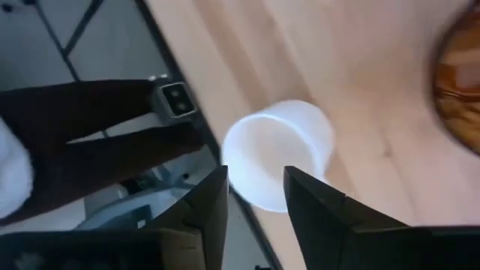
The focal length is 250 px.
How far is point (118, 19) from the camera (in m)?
1.46
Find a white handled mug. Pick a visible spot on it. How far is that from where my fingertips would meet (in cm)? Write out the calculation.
Where the fingertips would meet: pixel (262, 176), depth ≈ 10.9 cm
White handled mug: pixel (279, 138), depth ≈ 26.4 cm
Ahead = object depth - fingertip depth = 26.4 - 10.9 = 15.5 cm
Right of the fingertips ≈ 3.3 cm
Down from the fingertips ≈ -1.5 cm
Straight-line distance = √(ahead² + right² + down²) = √(15.5² + 3.3² + (-1.5)²) = 15.9 cm
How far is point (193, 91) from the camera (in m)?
0.33
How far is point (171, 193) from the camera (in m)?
1.10
